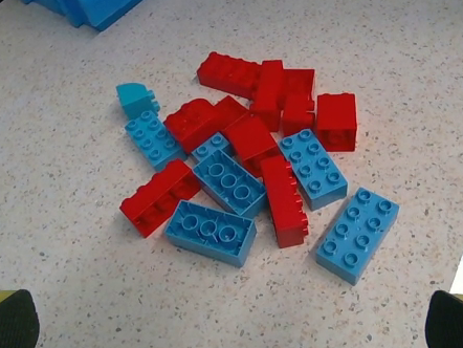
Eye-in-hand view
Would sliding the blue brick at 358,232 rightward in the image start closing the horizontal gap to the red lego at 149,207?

no

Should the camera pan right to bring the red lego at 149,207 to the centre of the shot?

no

